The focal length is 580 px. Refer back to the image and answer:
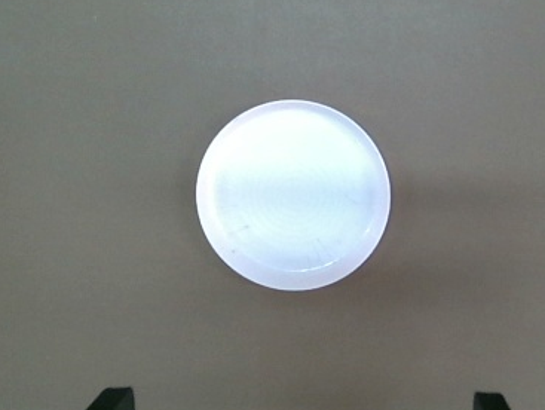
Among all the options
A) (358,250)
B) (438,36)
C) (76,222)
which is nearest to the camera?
(438,36)

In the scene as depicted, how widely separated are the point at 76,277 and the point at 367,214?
0.30 meters

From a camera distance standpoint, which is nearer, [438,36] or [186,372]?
[438,36]

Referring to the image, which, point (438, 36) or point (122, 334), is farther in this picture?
point (122, 334)

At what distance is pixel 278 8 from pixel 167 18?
0.10m

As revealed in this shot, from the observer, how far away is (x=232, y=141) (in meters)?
0.56

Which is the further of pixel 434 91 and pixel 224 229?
pixel 224 229

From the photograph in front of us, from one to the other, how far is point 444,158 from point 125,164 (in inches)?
12.30

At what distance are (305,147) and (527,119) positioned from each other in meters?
0.22

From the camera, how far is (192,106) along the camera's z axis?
1.855 ft

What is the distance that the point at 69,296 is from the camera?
61.8 cm

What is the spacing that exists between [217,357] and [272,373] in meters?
0.06

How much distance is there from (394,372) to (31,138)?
432 millimetres

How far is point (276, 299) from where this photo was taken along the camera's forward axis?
59.3 centimetres

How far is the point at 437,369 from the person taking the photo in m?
0.59

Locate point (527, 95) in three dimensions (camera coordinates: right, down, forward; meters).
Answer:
(0.245, -0.105, 0.524)

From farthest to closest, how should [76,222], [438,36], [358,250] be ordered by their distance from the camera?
[76,222]
[358,250]
[438,36]

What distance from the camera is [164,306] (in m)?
0.61

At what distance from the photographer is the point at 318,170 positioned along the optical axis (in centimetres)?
56.1

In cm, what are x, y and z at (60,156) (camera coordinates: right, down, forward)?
(-20.6, -4.7, 59.1)

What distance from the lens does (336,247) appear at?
573 millimetres

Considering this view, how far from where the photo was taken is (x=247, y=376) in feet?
2.01

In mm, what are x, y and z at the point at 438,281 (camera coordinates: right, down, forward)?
(169, 78, 569)
